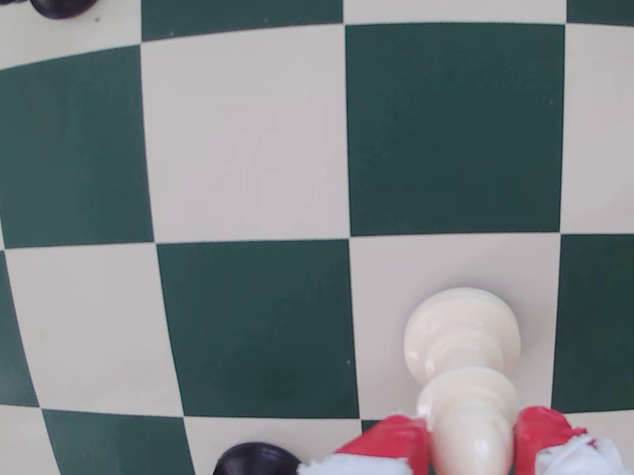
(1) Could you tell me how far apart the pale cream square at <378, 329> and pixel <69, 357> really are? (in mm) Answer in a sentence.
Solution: The estimated distance from pixel <69, 357> to the pale cream square at <378, 329> is 67 mm.
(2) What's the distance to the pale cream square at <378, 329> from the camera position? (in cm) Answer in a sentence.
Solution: The z-distance from the camera to the pale cream square at <378, 329> is 13.8 cm.
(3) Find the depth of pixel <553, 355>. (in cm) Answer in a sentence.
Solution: The camera is separated from pixel <553, 355> by 13.5 cm.
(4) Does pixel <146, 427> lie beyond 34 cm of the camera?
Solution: No
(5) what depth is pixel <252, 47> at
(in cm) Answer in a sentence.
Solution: Relative to the camera, pixel <252, 47> sits at a depth of 12.6 cm.
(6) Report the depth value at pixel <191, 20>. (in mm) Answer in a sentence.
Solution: From the lens, pixel <191, 20> is about 126 mm away.
